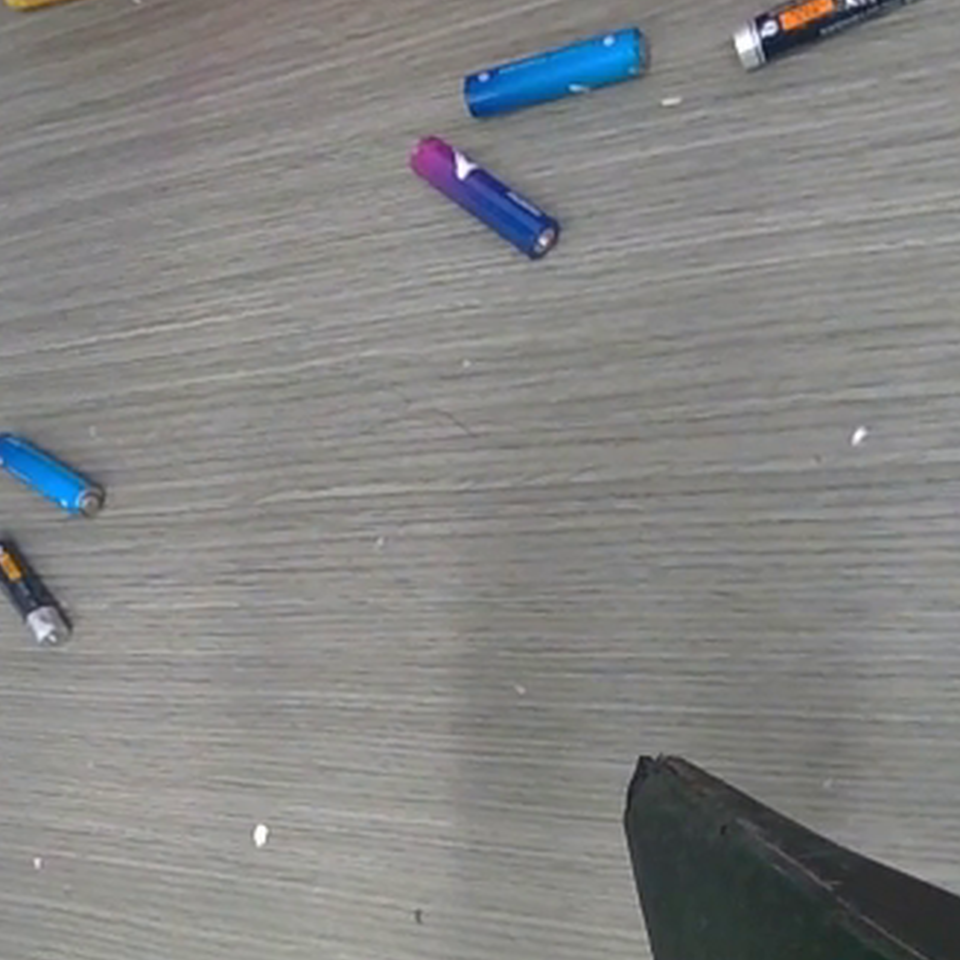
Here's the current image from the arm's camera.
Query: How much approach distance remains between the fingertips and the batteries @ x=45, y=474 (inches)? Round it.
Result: roughly 7 inches
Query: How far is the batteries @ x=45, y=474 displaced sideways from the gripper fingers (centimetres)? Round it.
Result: 8 centimetres to the left
